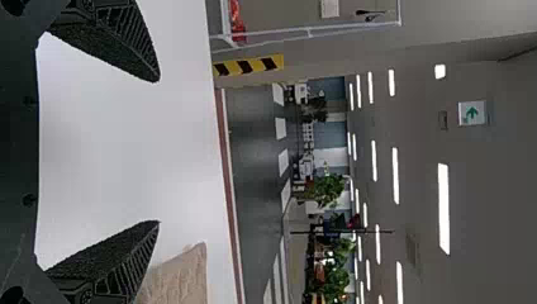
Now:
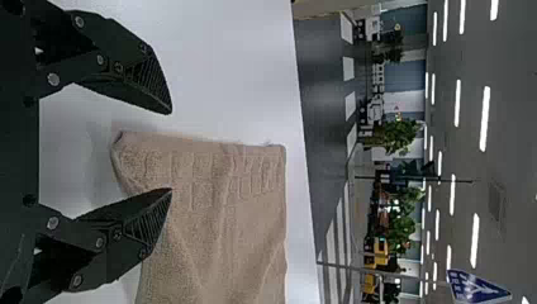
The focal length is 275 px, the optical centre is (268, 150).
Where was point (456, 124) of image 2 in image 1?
[375, 179]
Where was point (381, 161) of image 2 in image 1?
[315, 214]
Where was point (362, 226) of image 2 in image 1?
[300, 281]
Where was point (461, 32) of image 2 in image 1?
[371, 102]
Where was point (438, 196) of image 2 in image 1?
[367, 247]
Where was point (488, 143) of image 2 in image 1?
[401, 196]
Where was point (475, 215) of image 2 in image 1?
[398, 264]
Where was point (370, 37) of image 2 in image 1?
[299, 100]
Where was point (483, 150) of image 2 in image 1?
[397, 202]
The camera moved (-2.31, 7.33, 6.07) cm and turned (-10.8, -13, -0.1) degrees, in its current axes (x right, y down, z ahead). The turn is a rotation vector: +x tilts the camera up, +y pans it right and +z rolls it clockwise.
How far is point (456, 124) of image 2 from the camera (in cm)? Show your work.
In image 1: (375, 179)
Lens distortion: small
With the camera's turn undone = (375, 179) rotated by (10.8, 13, 0.1) degrees = (455, 127)
Disparity in y = 127 − 124 = 3 px, too small to triangulate
Depth by eye ≈ 673.8 cm
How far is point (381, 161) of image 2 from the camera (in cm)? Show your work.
In image 1: (315, 214)
Lens distortion: small
With the camera's turn undone = (315, 214) rotated by (10.8, 13, 0.1) degrees = (381, 163)
Disparity in y = 163 − 161 = 2 px, too small to triangulate
Depth by eye ≈ 855.4 cm
